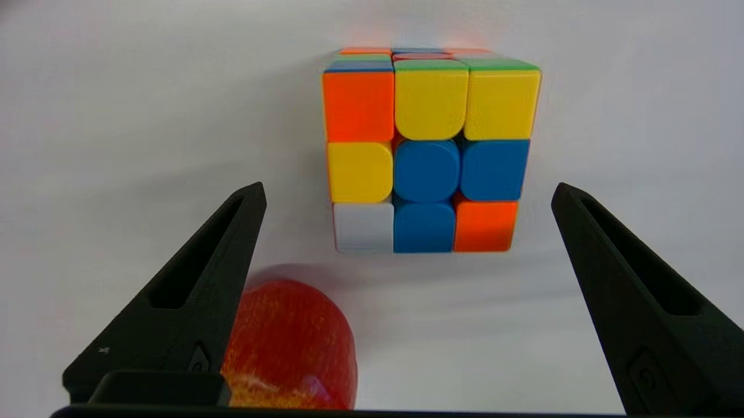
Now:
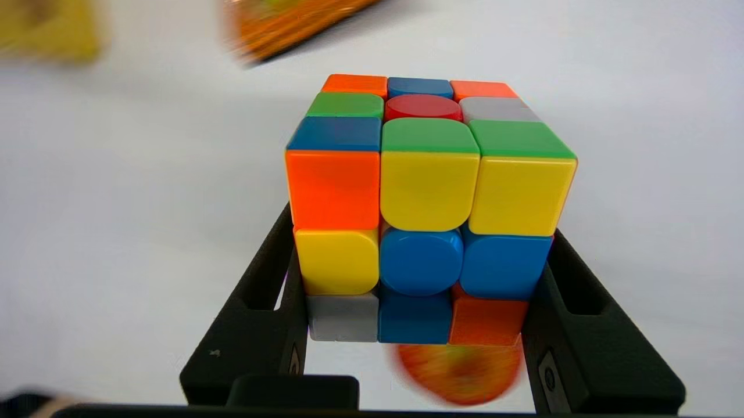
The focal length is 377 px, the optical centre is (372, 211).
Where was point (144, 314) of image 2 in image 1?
out of view
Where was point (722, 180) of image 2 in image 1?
[570, 94]
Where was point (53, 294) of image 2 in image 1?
out of view
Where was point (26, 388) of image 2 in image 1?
out of view
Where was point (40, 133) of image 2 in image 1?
out of view
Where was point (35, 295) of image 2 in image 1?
out of view
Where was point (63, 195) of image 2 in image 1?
out of view
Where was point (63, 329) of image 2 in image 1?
out of view
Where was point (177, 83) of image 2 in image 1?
out of view
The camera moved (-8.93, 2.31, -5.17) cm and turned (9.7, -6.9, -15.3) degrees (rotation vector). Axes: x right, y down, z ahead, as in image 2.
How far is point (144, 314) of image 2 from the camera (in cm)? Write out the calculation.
Same point in image 1: out of view, so can't triangulate
Depth by eye ≈ 33.8 cm
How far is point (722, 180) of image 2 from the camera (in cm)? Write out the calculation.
Same point in image 1: (570, 94)
Lens distortion: small
Without the rotation = (570, 94) rotated by (-9.7, 6.9, 15.3) degrees = (643, 219)
Shift in x = 643 - 722 = -79 px
Pixels from centre = 643 - 372 = 271 px
Depth = (focal length × move right - pixels from centre × move ahead) / shift = (377 × (-8.93) - 271 × (-5.17)) / (-79) = (-3366.61 - (-1401.07)) / (-79) = -1965.54 / (-79) = 24.9 cm
